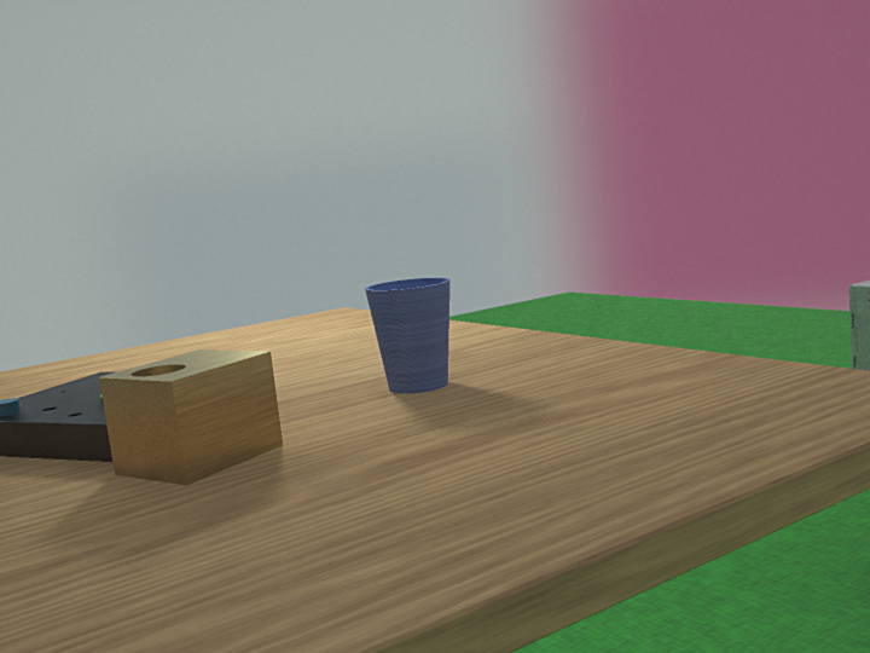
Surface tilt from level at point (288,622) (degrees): 0
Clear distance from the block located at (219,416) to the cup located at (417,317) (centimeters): 14.8
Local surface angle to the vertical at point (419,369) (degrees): 7
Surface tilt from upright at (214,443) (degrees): 0
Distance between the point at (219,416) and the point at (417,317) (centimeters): 22.0
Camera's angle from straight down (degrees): 81
